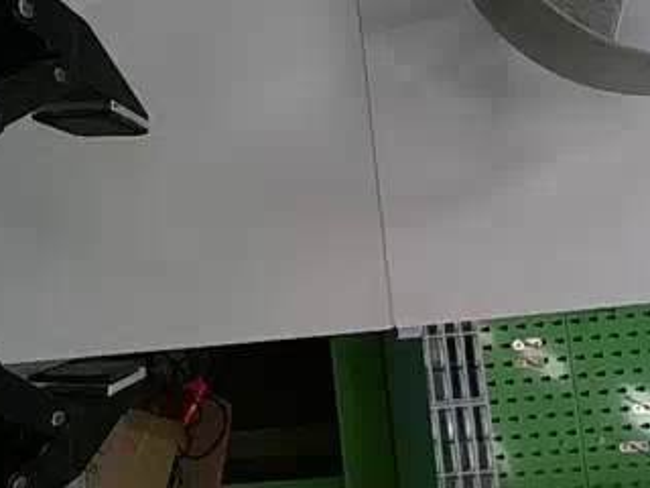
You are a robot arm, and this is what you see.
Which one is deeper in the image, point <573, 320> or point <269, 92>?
point <573, 320>
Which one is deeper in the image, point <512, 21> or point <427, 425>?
point <427, 425>
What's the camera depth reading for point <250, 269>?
39.1cm
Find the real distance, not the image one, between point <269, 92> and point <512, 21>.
21.3cm
